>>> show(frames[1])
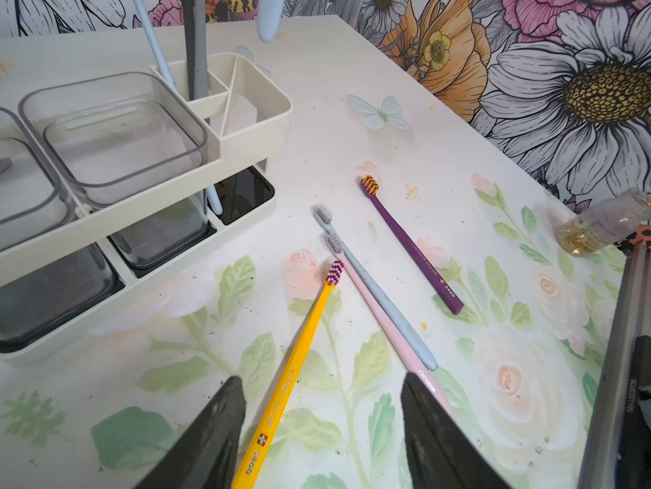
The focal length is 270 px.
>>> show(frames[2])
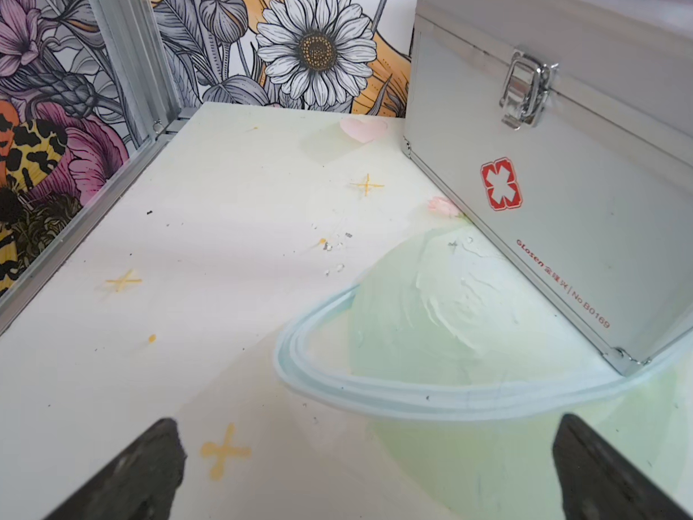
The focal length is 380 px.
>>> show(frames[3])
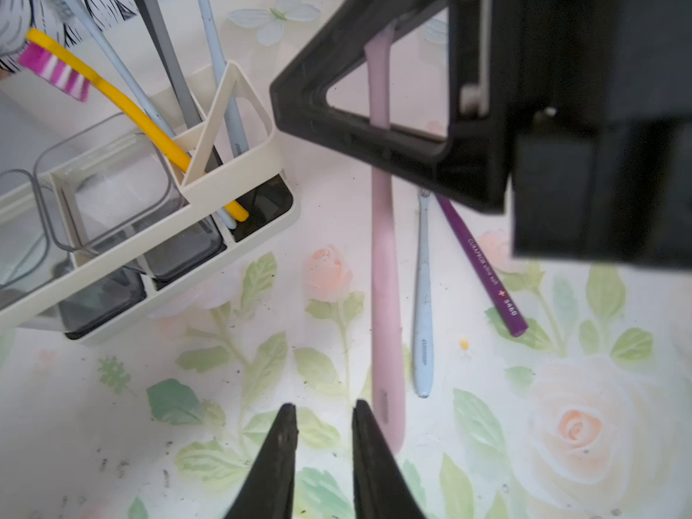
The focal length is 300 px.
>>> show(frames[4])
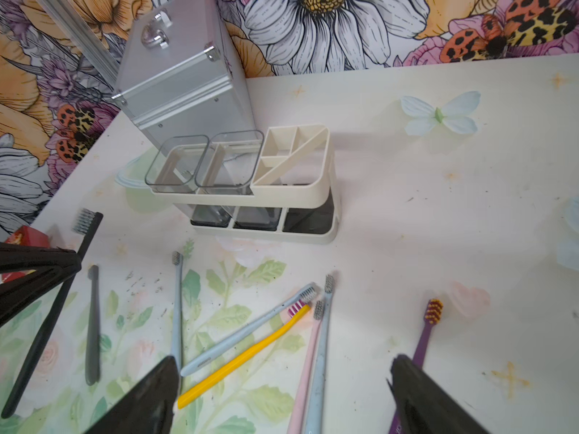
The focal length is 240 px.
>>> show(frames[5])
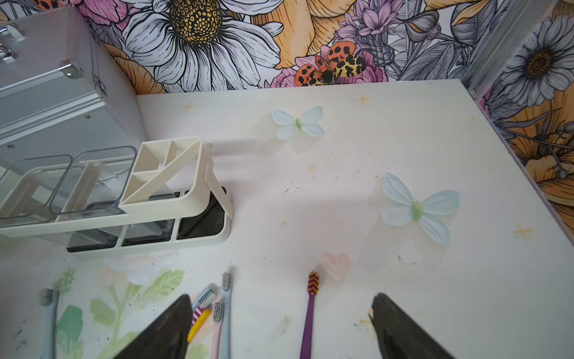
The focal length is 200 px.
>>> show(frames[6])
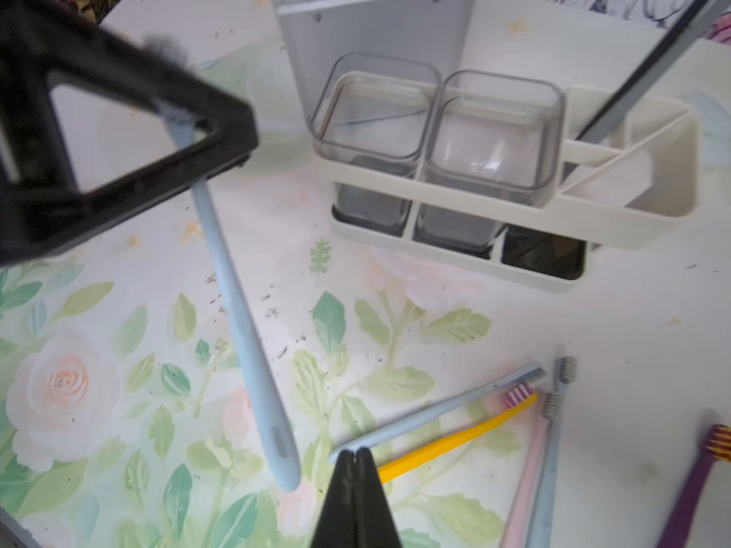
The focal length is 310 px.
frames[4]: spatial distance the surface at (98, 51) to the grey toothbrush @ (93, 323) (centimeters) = 66.7
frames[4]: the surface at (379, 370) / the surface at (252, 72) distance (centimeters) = 58.8
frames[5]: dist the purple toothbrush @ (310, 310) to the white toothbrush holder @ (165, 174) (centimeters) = 21.5
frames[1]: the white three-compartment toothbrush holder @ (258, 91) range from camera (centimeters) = 22.2
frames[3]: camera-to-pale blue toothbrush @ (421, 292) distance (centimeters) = 27.5
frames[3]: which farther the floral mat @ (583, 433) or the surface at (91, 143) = floral mat @ (583, 433)
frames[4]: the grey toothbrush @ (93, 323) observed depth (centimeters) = 35.5
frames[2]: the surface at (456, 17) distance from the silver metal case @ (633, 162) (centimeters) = 14.7
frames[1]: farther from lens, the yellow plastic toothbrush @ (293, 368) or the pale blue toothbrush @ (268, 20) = yellow plastic toothbrush
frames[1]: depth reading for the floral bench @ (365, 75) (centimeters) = 50.6
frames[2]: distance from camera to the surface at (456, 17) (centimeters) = 24.1
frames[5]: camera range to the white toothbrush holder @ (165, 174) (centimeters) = 21.2
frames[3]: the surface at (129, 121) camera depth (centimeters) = 20.0
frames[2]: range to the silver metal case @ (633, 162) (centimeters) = 16.5
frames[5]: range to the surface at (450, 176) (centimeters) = 31.3
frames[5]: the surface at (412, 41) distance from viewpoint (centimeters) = 40.1
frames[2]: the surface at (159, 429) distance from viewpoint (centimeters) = 9.5
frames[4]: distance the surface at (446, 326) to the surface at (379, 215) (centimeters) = 13.5
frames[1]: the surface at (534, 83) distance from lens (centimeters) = 48.0
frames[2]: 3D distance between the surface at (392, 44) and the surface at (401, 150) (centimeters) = 10.7
